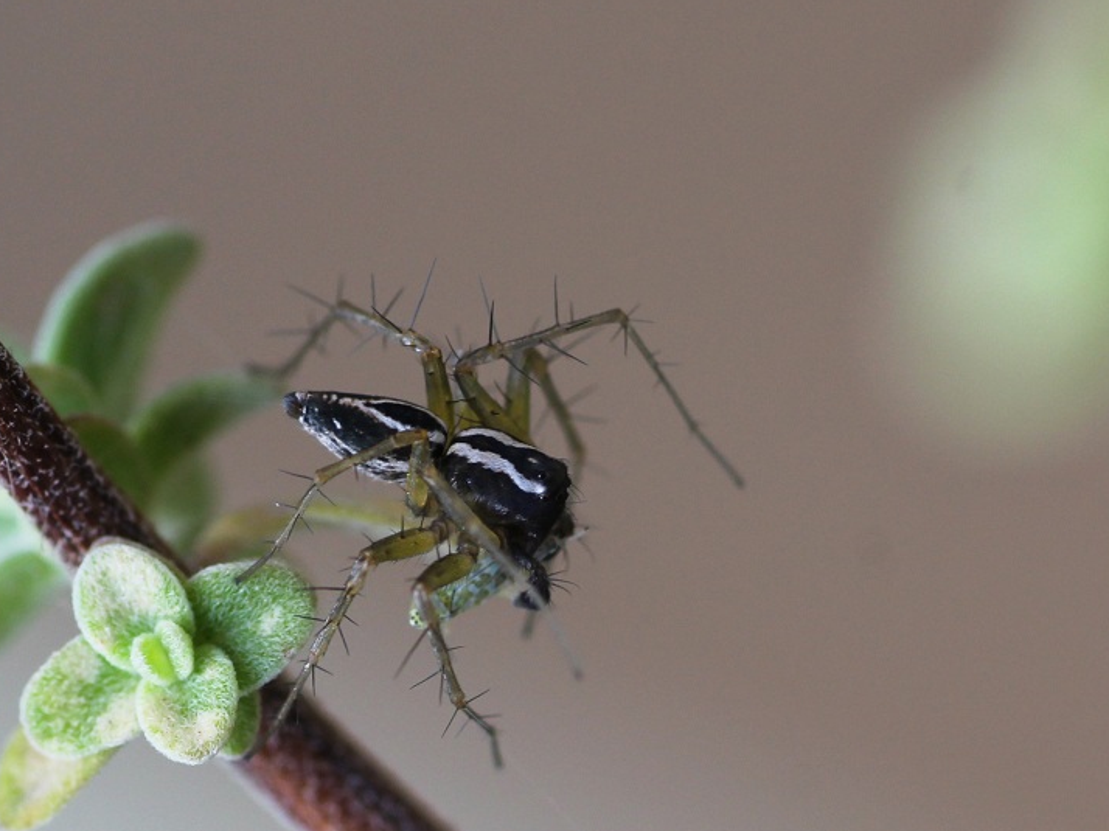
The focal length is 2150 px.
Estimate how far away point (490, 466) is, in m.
0.052
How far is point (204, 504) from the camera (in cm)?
5.7
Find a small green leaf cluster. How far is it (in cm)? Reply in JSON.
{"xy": [148, 671], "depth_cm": 4.5}
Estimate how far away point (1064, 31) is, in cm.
7.5
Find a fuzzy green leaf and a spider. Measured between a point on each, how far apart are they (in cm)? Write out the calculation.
Fuzzy green leaf: pixel (115, 309), depth ≈ 5.5 cm
Spider: pixel (458, 477), depth ≈ 5.2 cm
Difference across the image ≈ 1.0 cm
Depth difference = 5.5 − 5.2 = 0.3 cm
Straight-line distance = √(difference across the image² + depth difference²) = √(1.0² + 0.3²) = 1.0 cm
